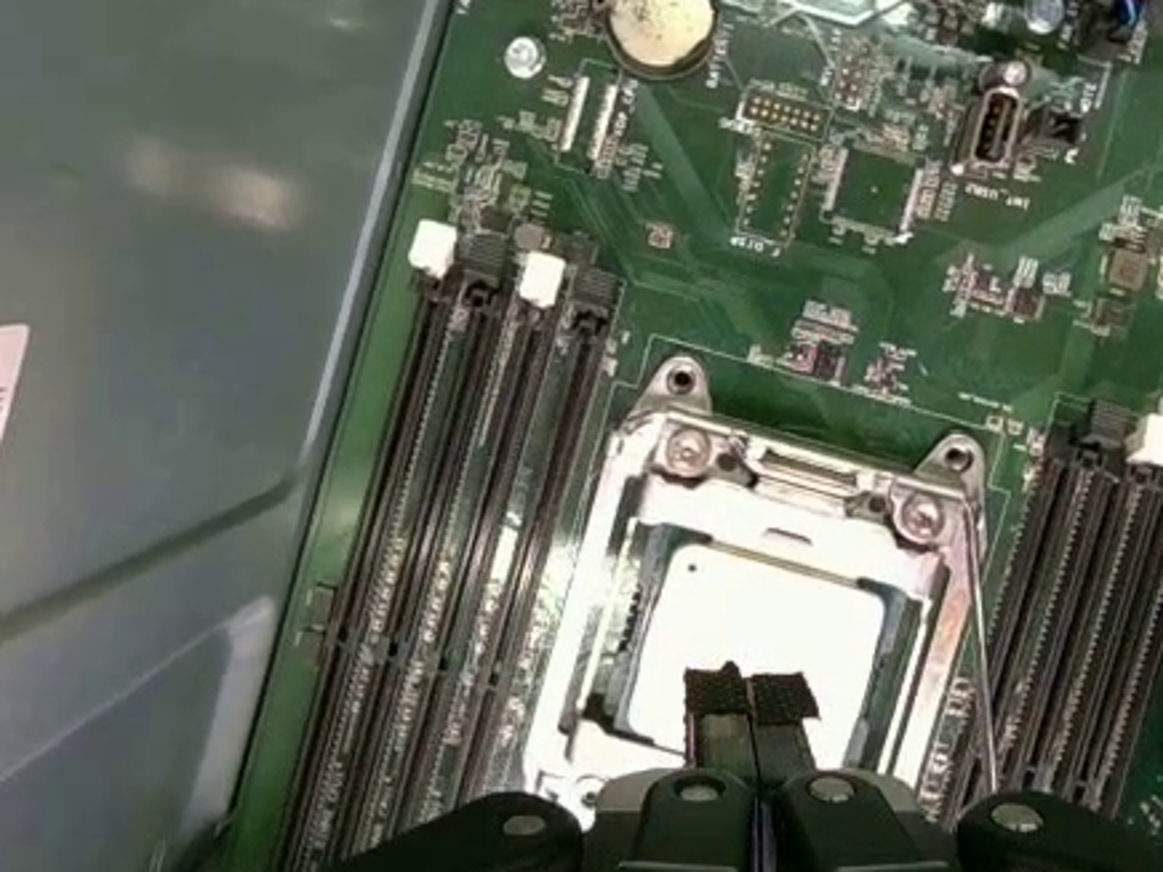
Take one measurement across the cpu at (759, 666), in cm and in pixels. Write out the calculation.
Actual size ≈ 4.3 cm
Endpoints: (647, 634), (865, 696)
Size in pixels = √((865 - 647)² + (696 - 634)²) = 227 px
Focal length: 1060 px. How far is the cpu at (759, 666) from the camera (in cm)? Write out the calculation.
Distance = focal length · actual size / size in pixels = 1060 · 4.3 / 227 = 20.1 cm
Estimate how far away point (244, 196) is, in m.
0.145
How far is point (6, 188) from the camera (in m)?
0.095
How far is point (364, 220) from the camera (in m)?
0.197
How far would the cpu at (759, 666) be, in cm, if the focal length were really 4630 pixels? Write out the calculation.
Distance = focal length · actual size / size in pixels = 4630 · 4.3 / 227 = 87.7 cm
